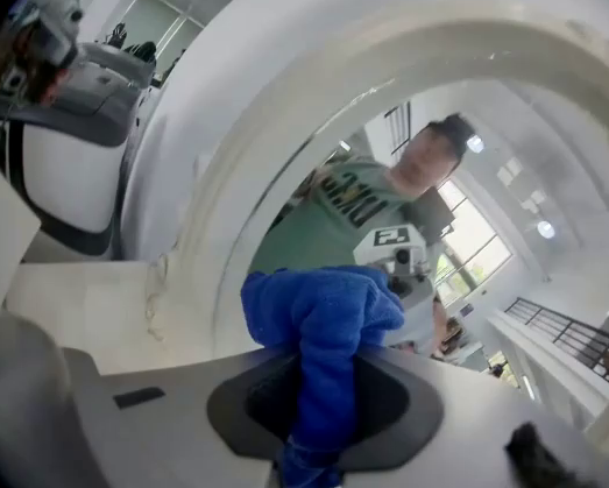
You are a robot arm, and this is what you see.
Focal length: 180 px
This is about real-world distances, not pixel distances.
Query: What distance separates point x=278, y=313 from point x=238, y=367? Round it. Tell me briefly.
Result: roughly 0.04 meters
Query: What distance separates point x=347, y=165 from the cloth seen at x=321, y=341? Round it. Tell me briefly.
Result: roughly 0.66 meters
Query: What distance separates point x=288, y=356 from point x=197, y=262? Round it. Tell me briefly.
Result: roughly 0.13 meters
